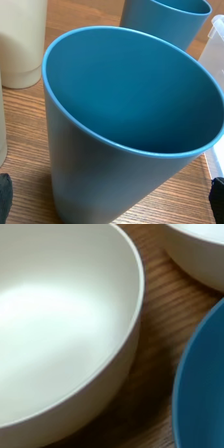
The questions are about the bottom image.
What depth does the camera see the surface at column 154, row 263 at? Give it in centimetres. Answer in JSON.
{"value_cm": 32.2}
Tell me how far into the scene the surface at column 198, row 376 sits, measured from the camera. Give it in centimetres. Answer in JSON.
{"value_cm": 20.5}
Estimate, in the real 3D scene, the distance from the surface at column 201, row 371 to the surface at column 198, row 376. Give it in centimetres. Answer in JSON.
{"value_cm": 0.3}
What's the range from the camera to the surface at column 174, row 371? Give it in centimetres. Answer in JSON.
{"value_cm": 26.4}
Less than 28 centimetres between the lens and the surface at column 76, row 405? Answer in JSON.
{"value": true}
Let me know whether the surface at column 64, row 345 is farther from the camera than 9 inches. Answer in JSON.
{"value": true}
